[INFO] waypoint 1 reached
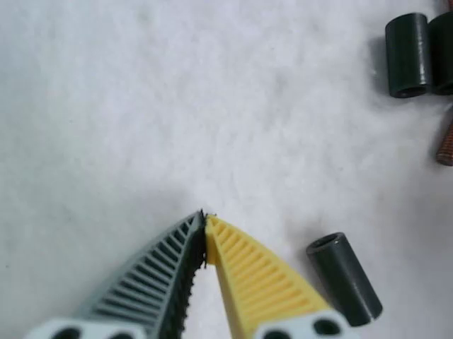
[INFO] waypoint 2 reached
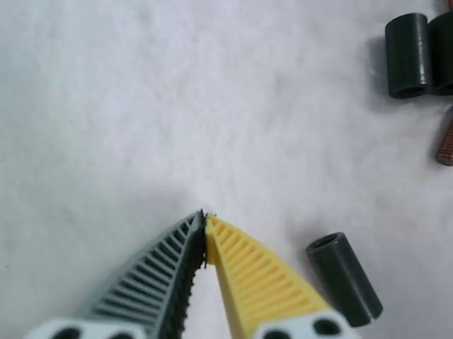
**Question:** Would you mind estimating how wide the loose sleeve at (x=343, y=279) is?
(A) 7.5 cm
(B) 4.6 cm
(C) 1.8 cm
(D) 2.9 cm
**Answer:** C

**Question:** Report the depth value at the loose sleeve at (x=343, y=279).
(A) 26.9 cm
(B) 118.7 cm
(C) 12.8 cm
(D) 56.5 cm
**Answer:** C

